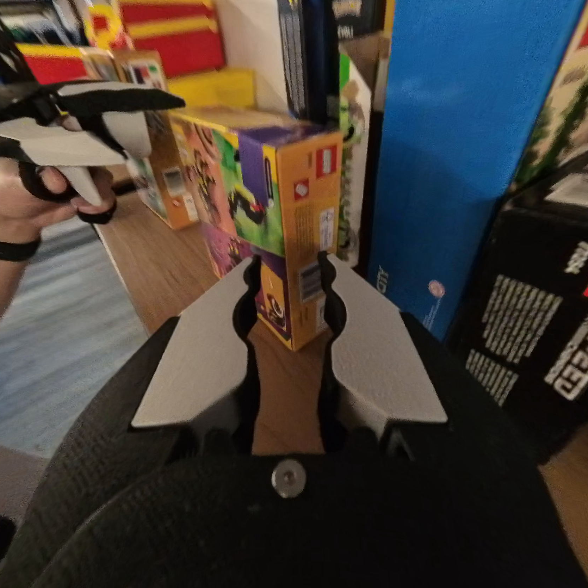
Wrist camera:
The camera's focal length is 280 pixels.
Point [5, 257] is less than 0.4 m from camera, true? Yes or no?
Yes.

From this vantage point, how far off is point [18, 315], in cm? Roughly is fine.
203 cm.

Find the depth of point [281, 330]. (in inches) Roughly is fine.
9 in.

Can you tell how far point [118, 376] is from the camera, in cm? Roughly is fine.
7 cm.

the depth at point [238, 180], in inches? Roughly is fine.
7 in.

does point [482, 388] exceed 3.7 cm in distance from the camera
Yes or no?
Yes.

